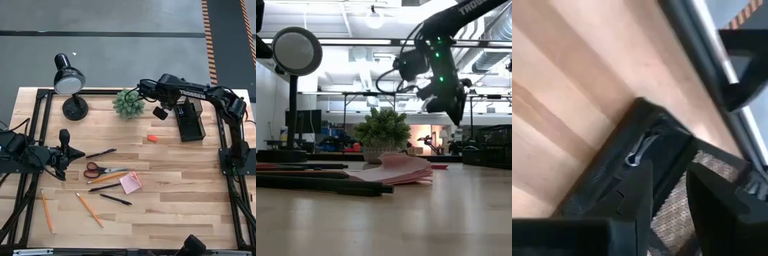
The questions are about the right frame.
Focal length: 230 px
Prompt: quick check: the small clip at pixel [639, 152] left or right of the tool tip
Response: The answer is left.

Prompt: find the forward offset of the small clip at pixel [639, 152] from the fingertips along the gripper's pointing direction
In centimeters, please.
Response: The small clip at pixel [639, 152]: 8.9 cm.

